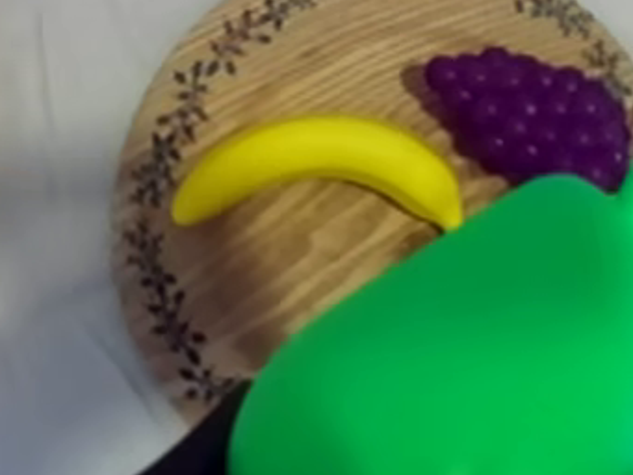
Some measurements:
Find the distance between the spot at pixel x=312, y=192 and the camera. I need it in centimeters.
approx. 40.6 cm
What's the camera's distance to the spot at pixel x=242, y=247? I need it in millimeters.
approx. 401 mm
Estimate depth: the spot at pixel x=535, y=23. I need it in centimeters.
approx. 41.2 cm
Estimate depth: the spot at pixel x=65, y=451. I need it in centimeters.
approx. 39.0 cm
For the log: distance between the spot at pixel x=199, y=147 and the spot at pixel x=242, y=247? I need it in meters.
approx. 0.061 m
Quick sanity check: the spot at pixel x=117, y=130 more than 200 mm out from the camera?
yes
